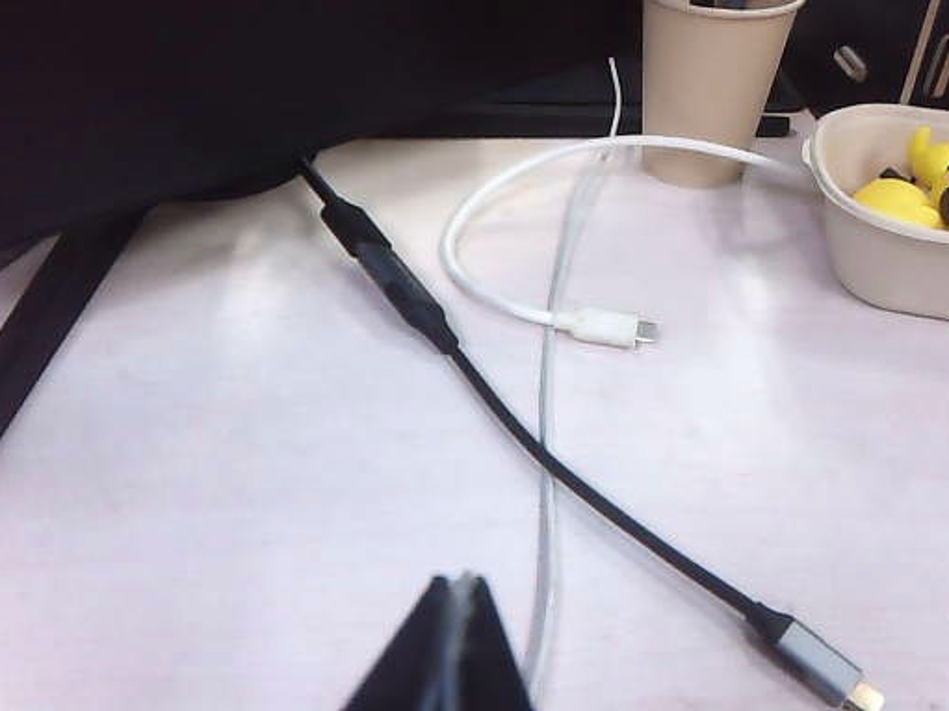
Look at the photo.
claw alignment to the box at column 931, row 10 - right: 17cm, up: 0cm
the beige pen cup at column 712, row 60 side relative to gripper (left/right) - right
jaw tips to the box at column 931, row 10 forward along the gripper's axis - 30cm
